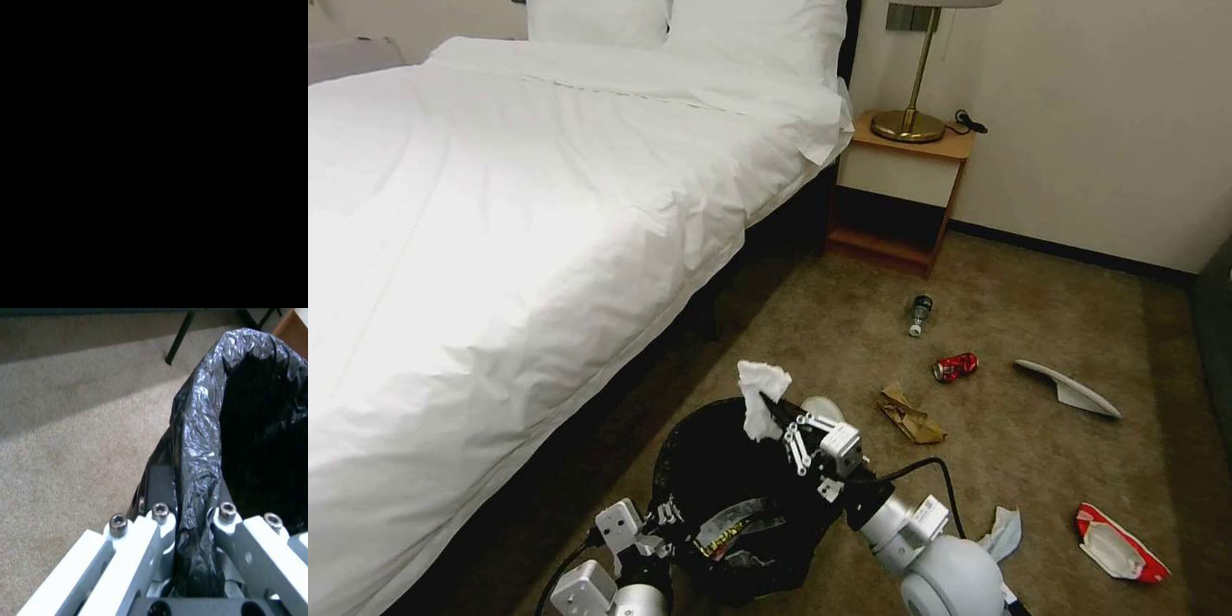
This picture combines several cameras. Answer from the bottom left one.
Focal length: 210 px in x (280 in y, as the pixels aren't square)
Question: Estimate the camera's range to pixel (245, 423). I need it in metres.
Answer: 0.199 m

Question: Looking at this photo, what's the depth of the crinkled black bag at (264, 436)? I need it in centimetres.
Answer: 20.9 cm

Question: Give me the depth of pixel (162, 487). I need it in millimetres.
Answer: 106 mm

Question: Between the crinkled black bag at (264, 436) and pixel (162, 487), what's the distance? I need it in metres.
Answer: 0.153 m

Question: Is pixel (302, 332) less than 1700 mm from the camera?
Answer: yes

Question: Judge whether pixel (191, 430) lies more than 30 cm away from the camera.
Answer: no

